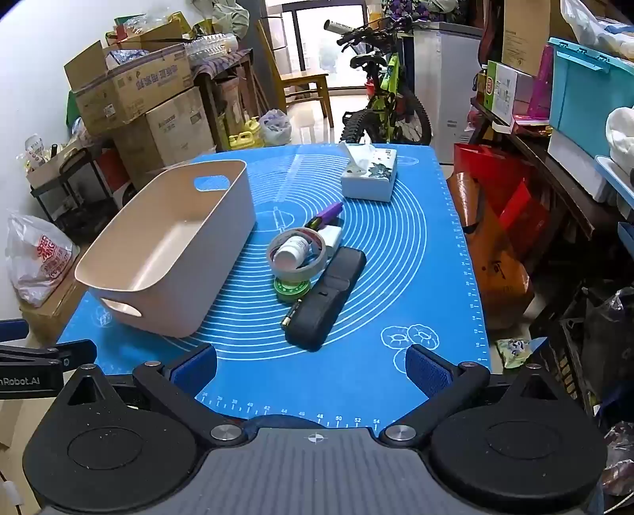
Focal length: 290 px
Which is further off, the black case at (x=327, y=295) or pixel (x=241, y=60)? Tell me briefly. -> Pixel (x=241, y=60).
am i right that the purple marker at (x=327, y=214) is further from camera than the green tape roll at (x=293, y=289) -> Yep.
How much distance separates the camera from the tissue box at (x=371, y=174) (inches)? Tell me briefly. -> Depth: 19.4 inches.
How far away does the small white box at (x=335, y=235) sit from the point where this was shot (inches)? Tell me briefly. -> Somewhere near 17.3 inches.
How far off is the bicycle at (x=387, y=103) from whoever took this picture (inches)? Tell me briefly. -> 38.9 inches or so.
